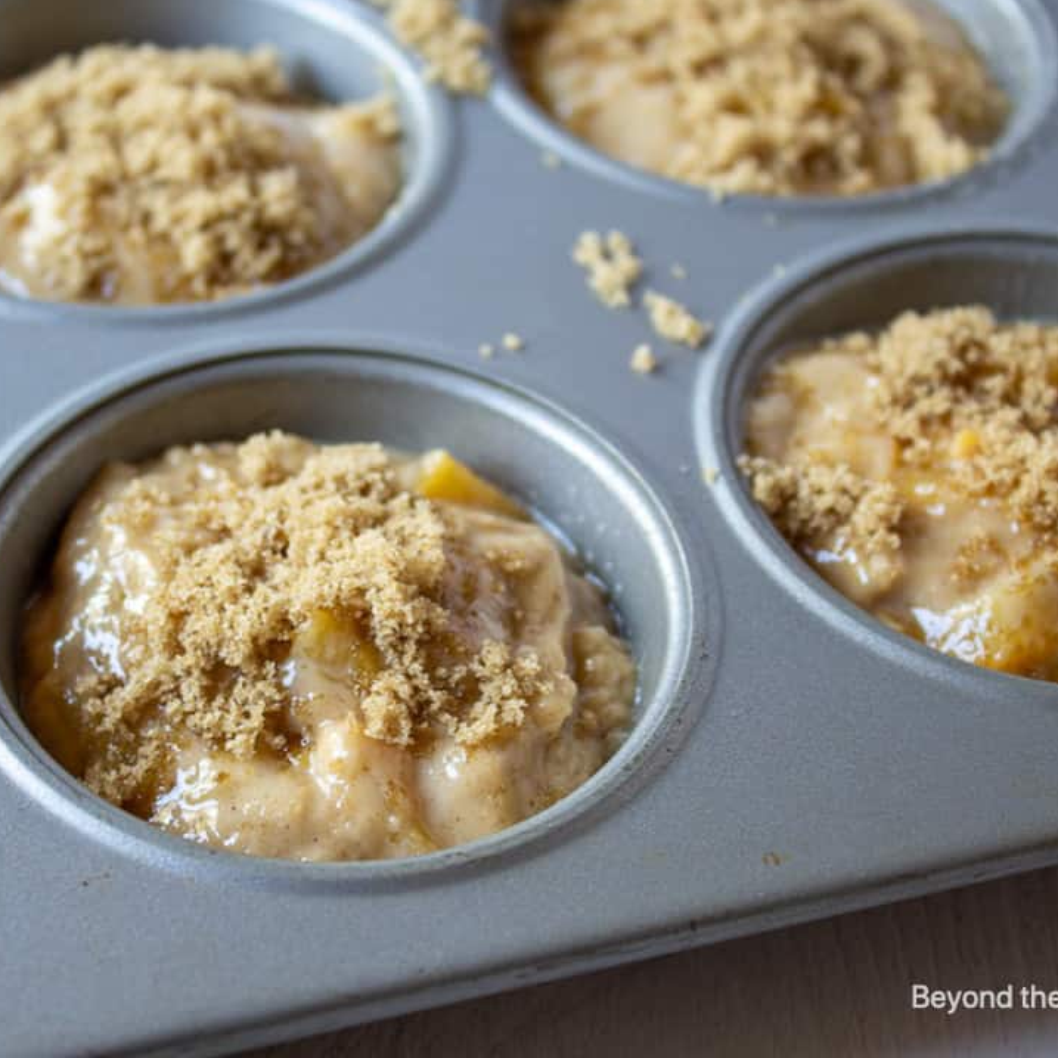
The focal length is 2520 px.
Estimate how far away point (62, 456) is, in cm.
25.6
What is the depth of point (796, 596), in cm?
24.5
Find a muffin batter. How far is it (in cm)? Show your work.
Location: (322, 651)
Edge pixels: (30, 620), (630, 688)
Size in pixels = √((630 - 30)² + (688 - 620)²) = 604 px
Real size ≈ 5.8 cm
Distance from the camera = focal length × real size / size in pixels = 2520 × 5.8 / 604 = 24.2 cm
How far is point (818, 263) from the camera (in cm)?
27.4
